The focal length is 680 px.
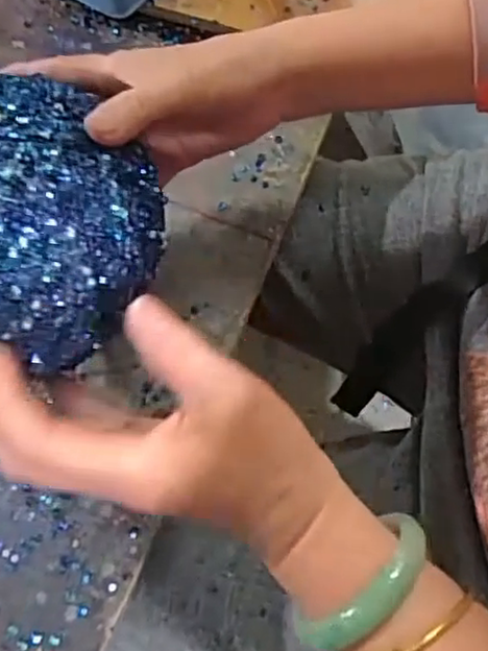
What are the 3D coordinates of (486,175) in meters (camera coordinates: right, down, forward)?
(0.179, -0.112, 0.488)

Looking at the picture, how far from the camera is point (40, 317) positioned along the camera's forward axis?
0.986ft

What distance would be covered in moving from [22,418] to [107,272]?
0.250 feet

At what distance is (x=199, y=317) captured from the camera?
1.481 ft

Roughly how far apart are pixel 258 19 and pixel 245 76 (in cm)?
18.1

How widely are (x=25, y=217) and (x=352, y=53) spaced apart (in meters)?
0.186

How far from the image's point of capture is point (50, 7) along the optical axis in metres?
0.508

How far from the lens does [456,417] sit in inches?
16.80

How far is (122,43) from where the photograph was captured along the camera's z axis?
500mm

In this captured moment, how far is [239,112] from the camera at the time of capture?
353mm

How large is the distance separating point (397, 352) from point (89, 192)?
0.951 feet

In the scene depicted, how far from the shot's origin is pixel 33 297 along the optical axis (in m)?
0.295

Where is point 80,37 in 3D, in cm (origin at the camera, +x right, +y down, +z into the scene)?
(-12.7, -22.4, 50.0)

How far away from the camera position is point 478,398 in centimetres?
38.8

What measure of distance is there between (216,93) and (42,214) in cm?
11.0

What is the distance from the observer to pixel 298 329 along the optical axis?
550mm

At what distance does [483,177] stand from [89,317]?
12.45 inches

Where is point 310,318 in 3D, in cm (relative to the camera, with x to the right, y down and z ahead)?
(5.1, -1.0, 53.6)
